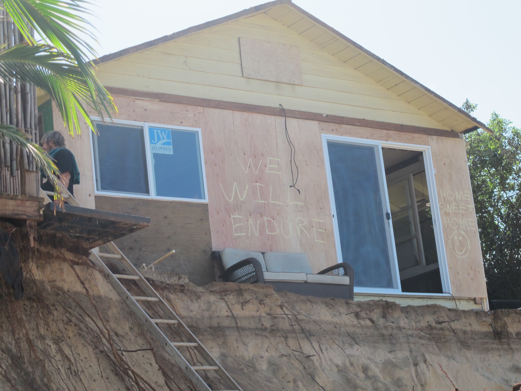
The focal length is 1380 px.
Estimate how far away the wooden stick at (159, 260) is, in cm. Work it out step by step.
Opposite edges: (147, 269), (173, 249)
True size ≈ 36.8 cm
Size in pixels = √((173 - 147)² + (269 - 249)²) = 33 px
Distance from the camera = focal length · true size / size in pixels = 1380 · 36.8 / 33 = 1538.9 cm
